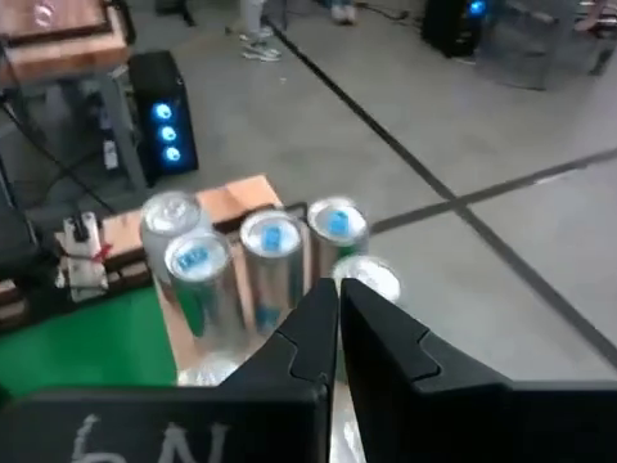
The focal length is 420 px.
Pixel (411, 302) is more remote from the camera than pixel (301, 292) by 1.23 m.
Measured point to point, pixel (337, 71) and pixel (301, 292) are 2.85 m apart.
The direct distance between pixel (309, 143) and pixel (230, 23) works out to 1.93 m.
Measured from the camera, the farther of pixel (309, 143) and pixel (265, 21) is pixel (265, 21).
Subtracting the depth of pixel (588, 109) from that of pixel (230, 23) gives 1.03 m.
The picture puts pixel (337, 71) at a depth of 2.95 m.
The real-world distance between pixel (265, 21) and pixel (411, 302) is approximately 2.96 m.
